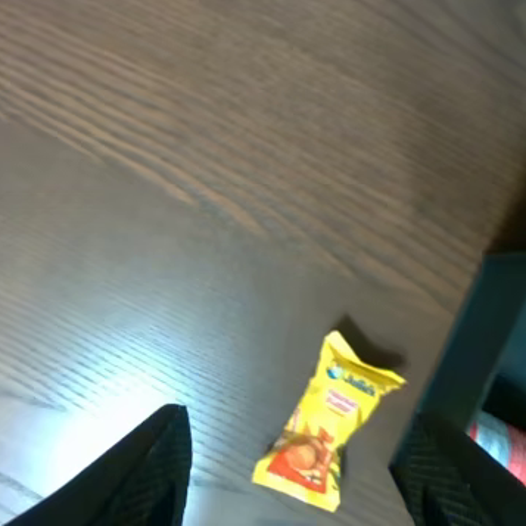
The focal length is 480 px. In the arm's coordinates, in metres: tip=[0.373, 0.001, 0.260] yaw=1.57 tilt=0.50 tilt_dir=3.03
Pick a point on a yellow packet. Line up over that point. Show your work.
Yellow packet: at (298, 469)
Spot straight below the gripper: (273, 319)
Gap right in the image ≈ 0.019 m
Gap up in the image ≈ -0.103 m
Image right, in the arm's axes = (cos(yaw), sin(yaw)) = (cos(1.57), sin(1.57)) = (0.001, 1.000)
Image up, in the arm's axes = (-sin(yaw), cos(yaw)) = (-1.000, 0.001)
Move = gap right × image right + gap up × image up = 0.019 × (0.001, 1.000) + (-0.103) × (-1.000, 0.001) = (0.103, 0.019) m
Goal = tip + move = (0.373, 0.001) + (0.103, 0.019) = (0.476, 0.020) m
Length of the move = √(0.103² + 0.019²) = 0.105 m
Lined up before the move (within 0.02 m)? 0.105 ≥ 0.02, so no
